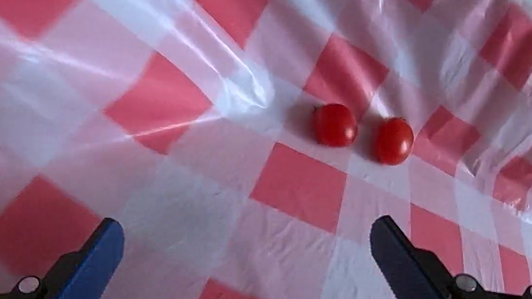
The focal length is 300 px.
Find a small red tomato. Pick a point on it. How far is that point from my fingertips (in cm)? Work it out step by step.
Where the fingertips would meet: pixel (247, 214), depth ≈ 13.1 cm
Small red tomato: pixel (335, 125), depth ≈ 20.8 cm
Ahead = object depth - fingertip depth = 20.8 - 13.1 = 7.7 cm
Right of the fingertips ≈ 6.2 cm
Down from the fingertips ≈ -4.3 cm
Straight-line distance = √(ahead² + right² + down²) = √(7.7² + 6.2² + (-4.3)²) = 10.8 cm
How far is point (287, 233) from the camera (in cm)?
15.9
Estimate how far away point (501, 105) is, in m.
0.186
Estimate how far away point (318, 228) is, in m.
0.166
